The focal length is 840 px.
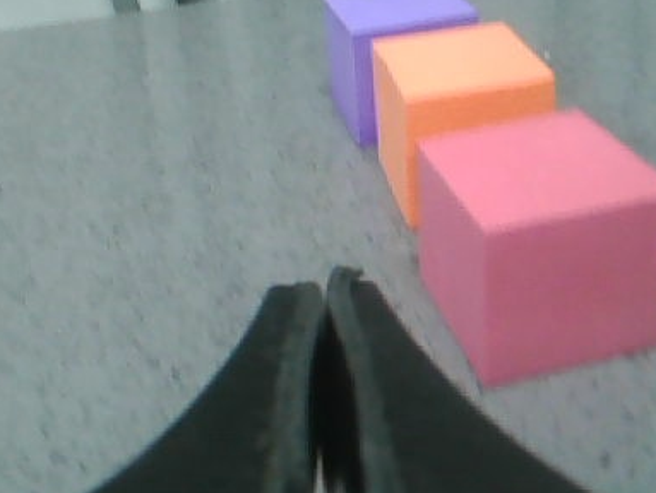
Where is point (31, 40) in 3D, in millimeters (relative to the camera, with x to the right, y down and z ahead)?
(-206, -143, 571)

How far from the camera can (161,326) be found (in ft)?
0.990

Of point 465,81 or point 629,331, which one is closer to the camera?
point 629,331

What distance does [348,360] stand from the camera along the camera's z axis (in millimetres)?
97

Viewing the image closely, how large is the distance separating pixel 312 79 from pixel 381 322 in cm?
38.0

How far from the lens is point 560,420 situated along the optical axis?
24.9 cm

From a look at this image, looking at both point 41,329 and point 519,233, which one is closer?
point 519,233

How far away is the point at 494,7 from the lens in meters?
0.545

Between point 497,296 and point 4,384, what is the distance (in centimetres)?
16.3

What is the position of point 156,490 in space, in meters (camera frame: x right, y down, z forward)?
(-0.014, 0.019, 0.070)

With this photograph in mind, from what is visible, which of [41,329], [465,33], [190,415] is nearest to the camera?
[190,415]

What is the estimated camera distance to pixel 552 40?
488 millimetres

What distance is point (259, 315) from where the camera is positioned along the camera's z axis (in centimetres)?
10.9

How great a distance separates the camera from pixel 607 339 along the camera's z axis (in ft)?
0.858

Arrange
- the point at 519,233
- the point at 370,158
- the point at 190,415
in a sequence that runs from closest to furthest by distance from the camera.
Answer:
the point at 190,415 < the point at 519,233 < the point at 370,158

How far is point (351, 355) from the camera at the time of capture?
0.319 feet

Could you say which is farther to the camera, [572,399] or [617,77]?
[617,77]

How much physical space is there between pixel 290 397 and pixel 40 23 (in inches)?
22.87

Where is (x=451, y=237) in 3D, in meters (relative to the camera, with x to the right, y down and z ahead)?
(0.038, -0.003, 0.261)

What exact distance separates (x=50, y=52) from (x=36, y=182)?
0.185 metres

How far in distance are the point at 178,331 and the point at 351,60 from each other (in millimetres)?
153

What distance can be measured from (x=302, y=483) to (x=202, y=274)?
0.797 feet

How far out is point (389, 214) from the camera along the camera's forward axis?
13.72 inches
